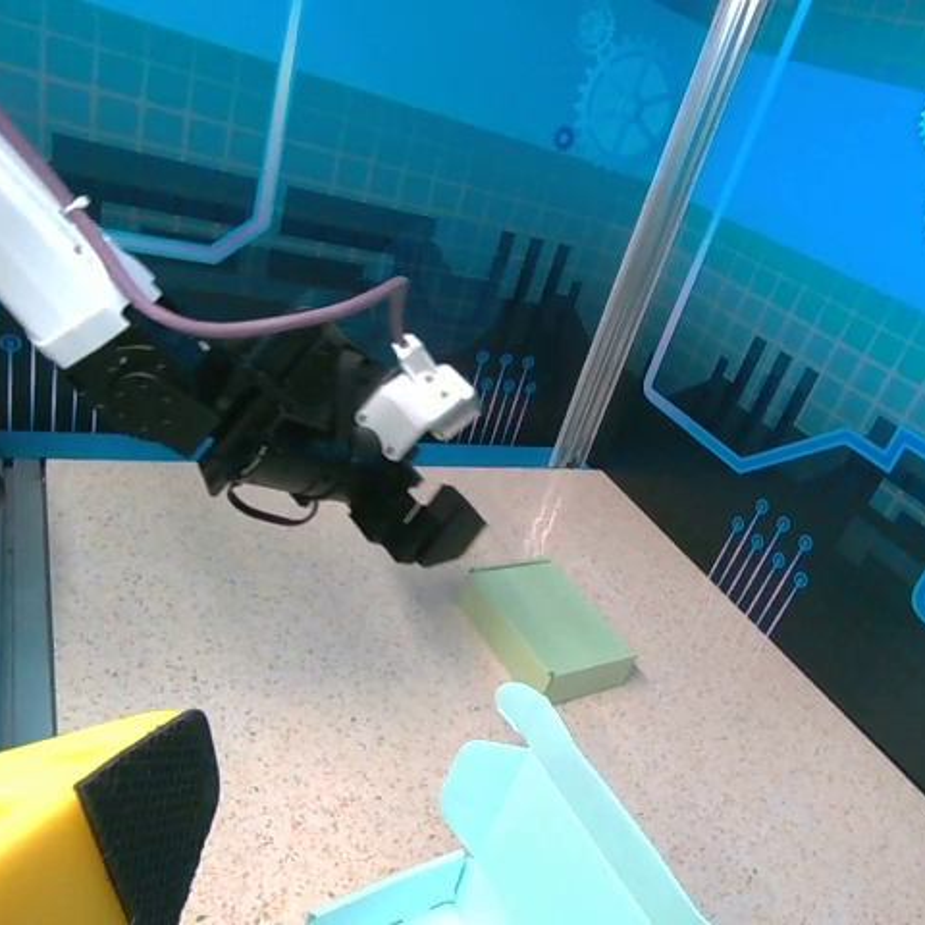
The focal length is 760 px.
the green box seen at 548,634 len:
158 millimeters.
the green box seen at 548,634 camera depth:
694 millimeters.
